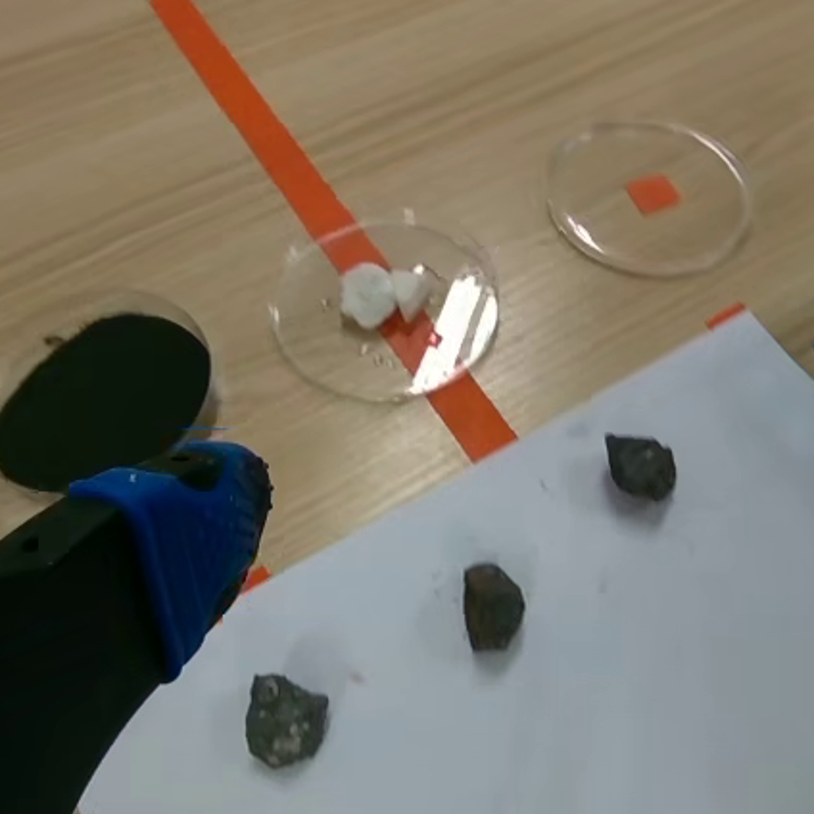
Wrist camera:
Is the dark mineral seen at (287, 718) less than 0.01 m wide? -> No
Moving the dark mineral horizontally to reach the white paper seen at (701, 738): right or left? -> right
